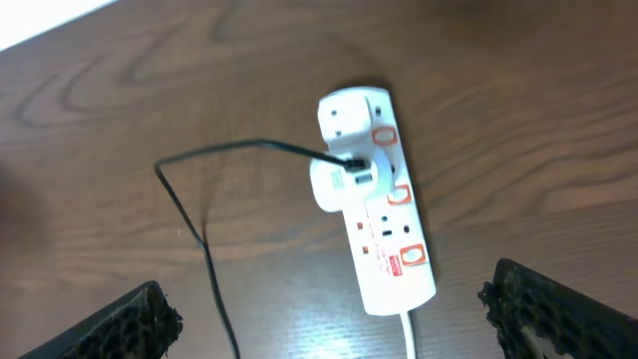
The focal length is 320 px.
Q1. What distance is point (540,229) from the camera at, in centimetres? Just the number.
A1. 28.0

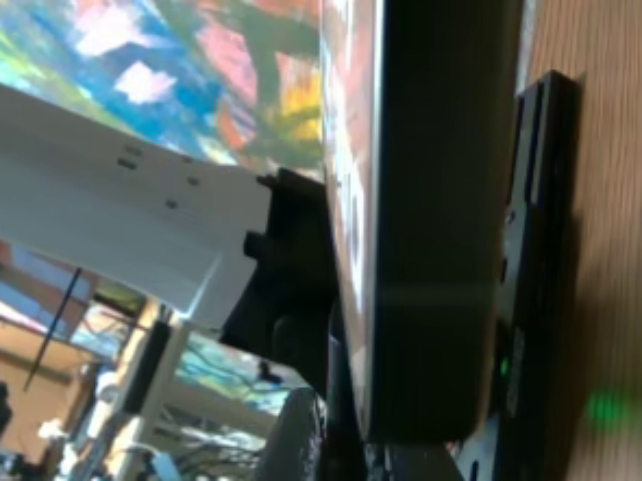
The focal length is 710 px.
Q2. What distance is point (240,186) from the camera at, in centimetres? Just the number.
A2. 32.7

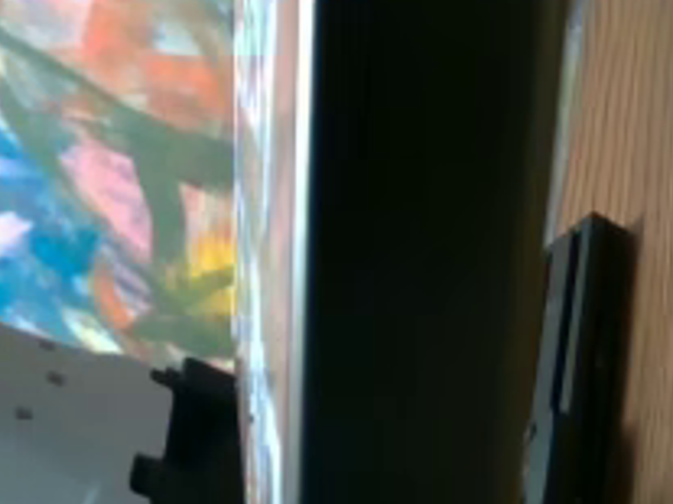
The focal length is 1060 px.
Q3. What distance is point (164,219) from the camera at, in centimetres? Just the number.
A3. 116.7

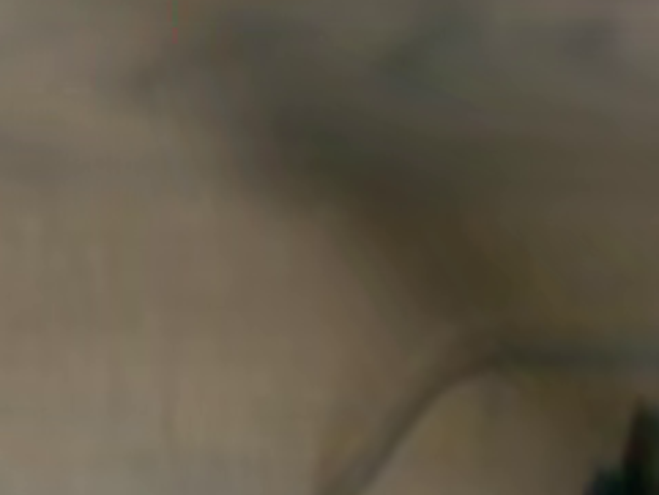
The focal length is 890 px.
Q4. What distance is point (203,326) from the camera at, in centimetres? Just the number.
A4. 39.2

